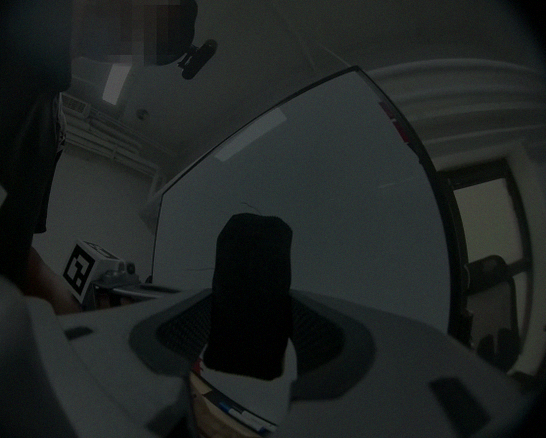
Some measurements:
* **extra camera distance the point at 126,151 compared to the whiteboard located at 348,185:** 127.6 cm
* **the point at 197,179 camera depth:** 63.3 cm
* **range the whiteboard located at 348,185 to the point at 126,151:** 290.5 cm
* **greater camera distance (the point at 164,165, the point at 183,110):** the point at 164,165
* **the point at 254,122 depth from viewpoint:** 49.0 cm
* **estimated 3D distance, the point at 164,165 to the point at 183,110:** 110.3 cm
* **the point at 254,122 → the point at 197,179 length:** 37.0 cm
